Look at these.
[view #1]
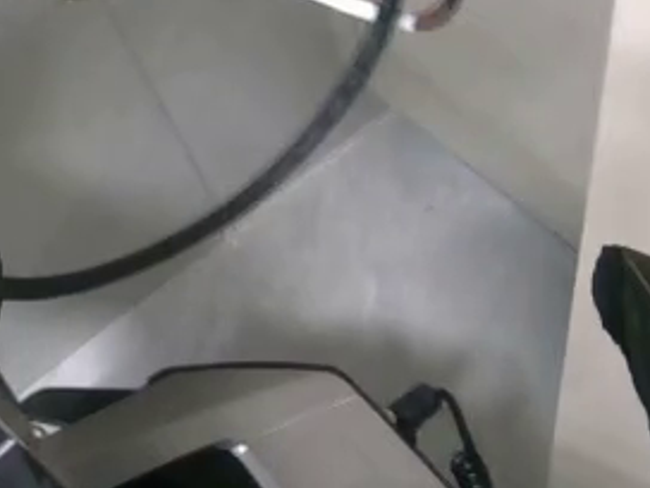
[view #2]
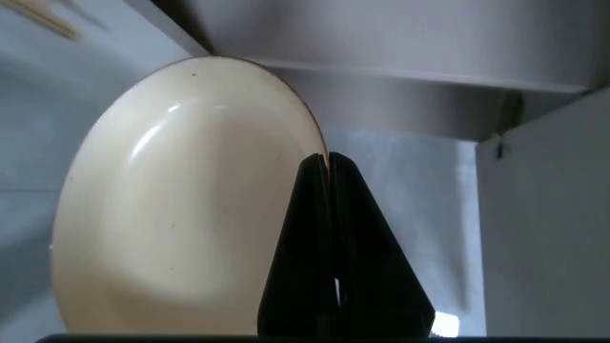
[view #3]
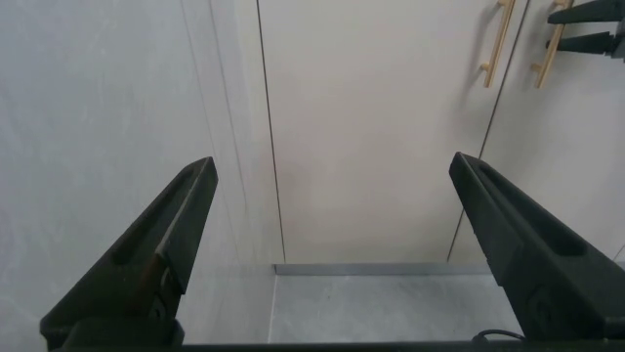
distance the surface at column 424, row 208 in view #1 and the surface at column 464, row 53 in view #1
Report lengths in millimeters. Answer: 188 mm.
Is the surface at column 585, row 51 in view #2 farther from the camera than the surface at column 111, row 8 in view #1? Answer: No.
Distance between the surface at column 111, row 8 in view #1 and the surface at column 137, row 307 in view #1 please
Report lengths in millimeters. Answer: 365 mm.
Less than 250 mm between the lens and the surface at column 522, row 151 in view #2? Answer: No.
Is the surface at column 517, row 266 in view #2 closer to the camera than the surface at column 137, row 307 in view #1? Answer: Yes.
